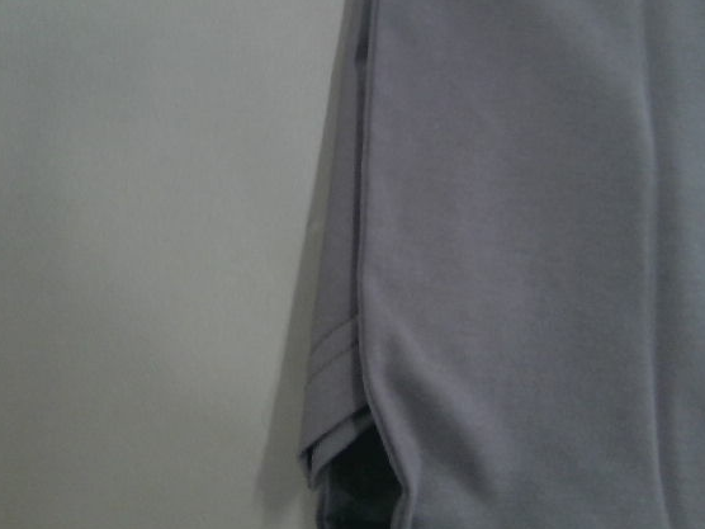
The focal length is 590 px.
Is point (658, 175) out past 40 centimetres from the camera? No
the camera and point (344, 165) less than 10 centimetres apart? No
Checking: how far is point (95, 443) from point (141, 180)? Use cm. 7.9 centimetres
